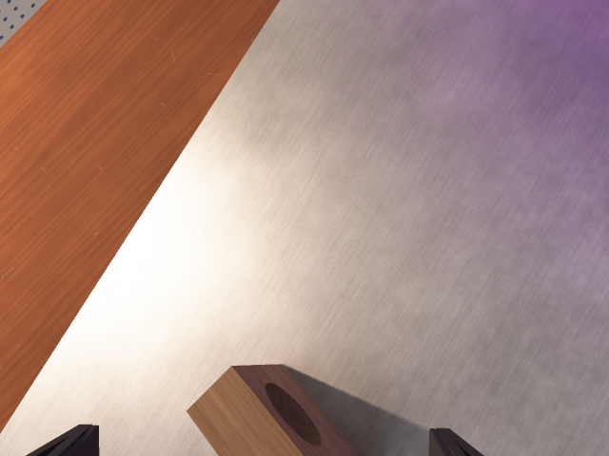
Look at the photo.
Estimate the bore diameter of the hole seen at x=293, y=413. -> ~1.2 inches
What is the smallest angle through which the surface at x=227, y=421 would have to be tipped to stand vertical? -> ~90°
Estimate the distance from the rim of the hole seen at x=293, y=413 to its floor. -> ~0.3 inches
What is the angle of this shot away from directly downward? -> ~21°
